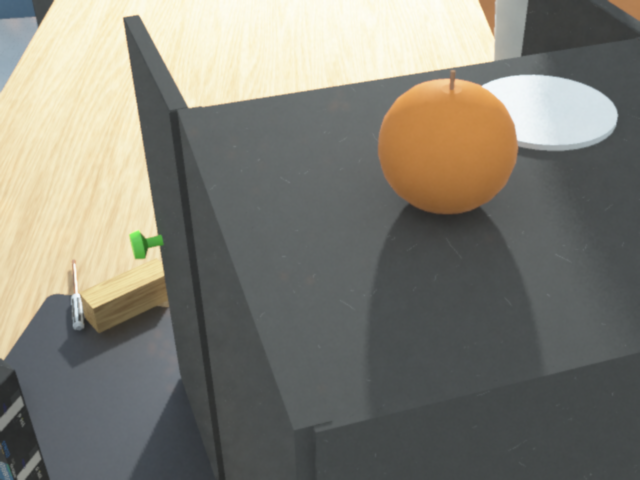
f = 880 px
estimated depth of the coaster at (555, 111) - 0.568 m
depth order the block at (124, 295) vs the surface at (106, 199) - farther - the surface at (106, 199)
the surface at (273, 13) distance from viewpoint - 1.772 m
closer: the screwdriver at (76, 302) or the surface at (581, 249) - the surface at (581, 249)
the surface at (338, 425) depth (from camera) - 0.366 m
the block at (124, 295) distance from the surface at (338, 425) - 0.695 m
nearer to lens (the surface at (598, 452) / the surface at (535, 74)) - the surface at (598, 452)
